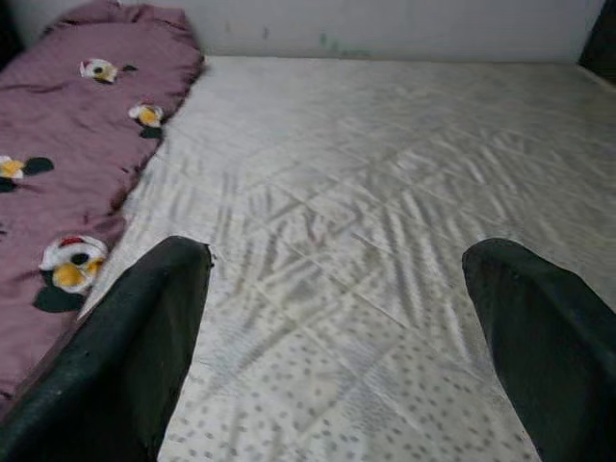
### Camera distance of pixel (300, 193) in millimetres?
706 mm or so.

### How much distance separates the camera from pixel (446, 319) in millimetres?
I'd estimate 503 mm.

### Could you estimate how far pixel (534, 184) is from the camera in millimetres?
It's roughly 749 mm from the lens.

